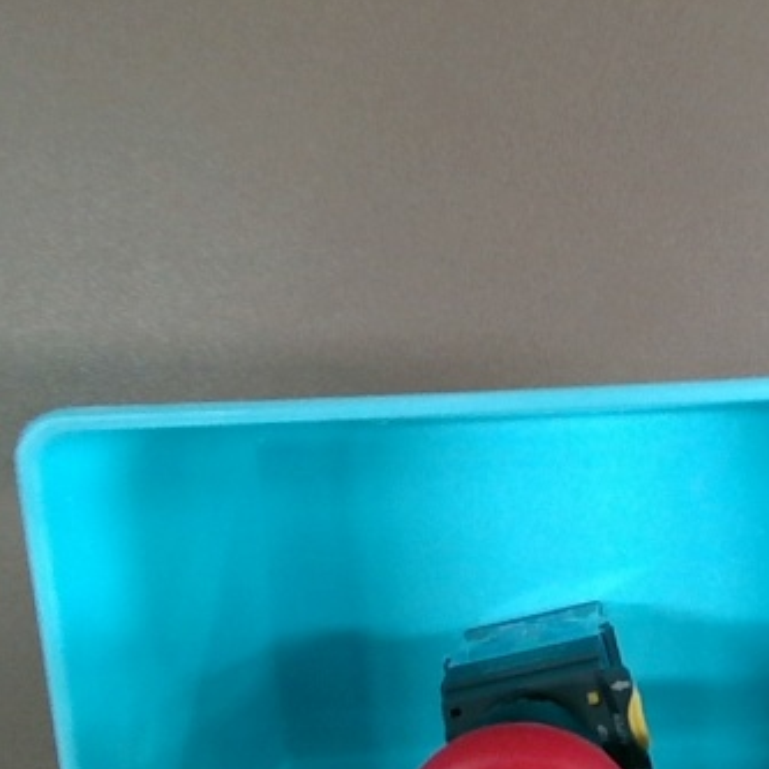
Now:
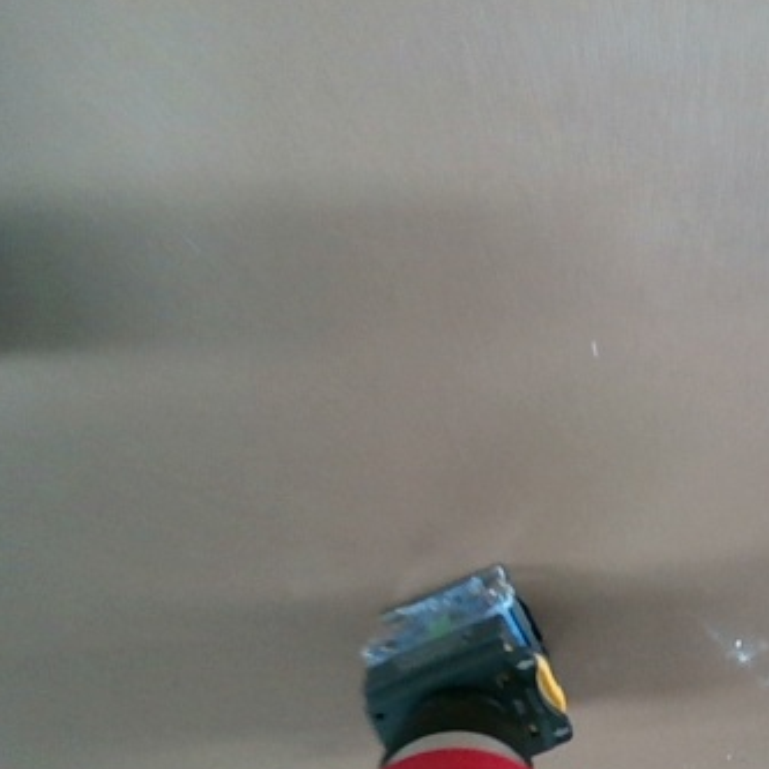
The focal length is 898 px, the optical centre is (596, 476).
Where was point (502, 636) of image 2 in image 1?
moved
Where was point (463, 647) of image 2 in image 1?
moved
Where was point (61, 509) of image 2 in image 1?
out of view
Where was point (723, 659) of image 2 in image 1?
out of view
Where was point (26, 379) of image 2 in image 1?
out of view
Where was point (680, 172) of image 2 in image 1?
out of view
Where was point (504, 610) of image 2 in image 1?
moved
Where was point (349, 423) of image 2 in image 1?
out of view
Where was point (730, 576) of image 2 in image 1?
out of view
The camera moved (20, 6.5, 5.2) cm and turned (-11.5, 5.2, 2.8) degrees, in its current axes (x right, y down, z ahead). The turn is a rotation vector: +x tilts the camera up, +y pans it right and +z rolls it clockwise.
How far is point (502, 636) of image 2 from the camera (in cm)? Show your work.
Same point in image 1: it moved, so can't triangulate
Estimated depth ≈ 18.9 cm
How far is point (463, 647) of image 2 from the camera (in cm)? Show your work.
Same point in image 1: it moved, so can't triangulate
Estimated depth ≈ 19.0 cm
